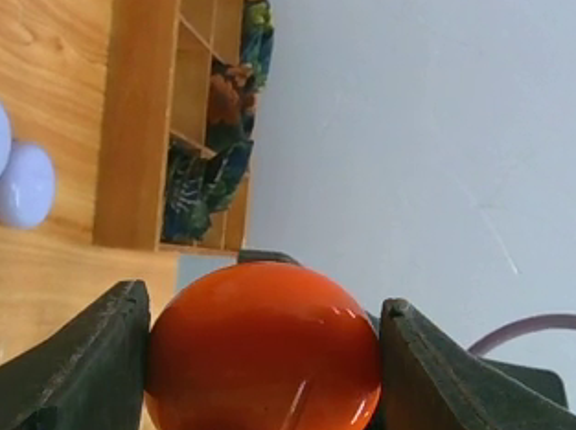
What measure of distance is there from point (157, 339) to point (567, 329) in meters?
0.67

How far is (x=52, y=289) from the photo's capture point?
0.46 m

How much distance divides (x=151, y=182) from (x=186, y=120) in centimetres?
10.0

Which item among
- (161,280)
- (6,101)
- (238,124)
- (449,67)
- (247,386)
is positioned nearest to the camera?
(247,386)

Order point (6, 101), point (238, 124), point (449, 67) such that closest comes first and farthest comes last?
point (6, 101), point (238, 124), point (449, 67)

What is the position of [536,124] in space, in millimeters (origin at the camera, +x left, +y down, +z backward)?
(-254, -93, -746)

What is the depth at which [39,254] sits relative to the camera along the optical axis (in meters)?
0.44

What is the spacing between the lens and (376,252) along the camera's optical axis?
76.2 cm

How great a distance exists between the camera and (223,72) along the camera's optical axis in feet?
2.01

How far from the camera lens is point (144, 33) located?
52.1cm

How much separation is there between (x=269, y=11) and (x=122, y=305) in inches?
25.25

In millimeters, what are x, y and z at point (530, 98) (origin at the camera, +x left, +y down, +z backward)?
(-250, -120, -749)

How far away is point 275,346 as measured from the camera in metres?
0.14

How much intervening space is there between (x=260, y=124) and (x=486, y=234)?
0.881ft

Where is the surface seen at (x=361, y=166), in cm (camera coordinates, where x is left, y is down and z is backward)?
(-7.8, -5.2, -77.3)

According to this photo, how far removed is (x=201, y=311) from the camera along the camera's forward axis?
137mm

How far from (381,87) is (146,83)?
332 mm

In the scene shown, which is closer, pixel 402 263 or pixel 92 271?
pixel 92 271

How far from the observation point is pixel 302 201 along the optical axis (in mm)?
781

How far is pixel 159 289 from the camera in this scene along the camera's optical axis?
2.165 ft

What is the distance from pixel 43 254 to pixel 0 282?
4.8cm

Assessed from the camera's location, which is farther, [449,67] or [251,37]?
[449,67]

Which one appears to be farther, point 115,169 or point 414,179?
point 414,179
